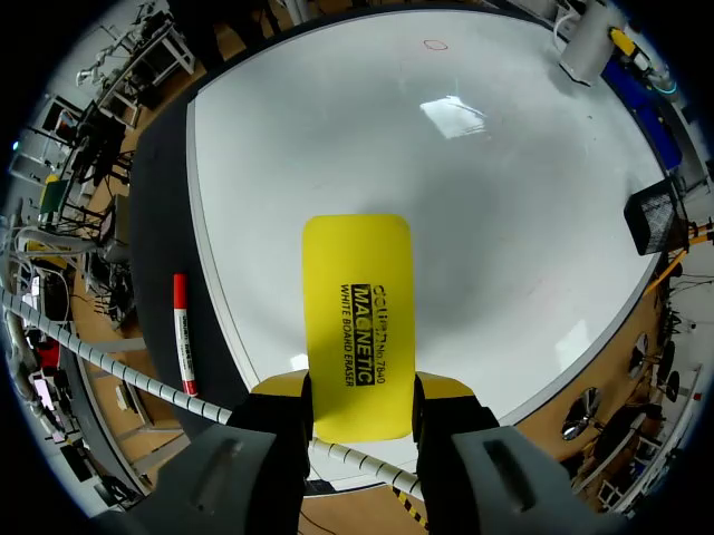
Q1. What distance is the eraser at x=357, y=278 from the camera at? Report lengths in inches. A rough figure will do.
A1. Somewhere near 4 inches.

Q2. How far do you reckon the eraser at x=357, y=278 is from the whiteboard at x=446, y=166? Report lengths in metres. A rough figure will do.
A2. Looks like 0.15 metres.

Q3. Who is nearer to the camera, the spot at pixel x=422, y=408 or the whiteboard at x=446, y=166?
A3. That would be the spot at pixel x=422, y=408.

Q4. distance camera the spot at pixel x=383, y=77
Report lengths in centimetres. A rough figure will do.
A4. 20 centimetres.

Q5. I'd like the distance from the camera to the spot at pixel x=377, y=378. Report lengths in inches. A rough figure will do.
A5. About 3 inches.

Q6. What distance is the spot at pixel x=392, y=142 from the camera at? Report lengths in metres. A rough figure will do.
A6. It's 0.19 metres away.

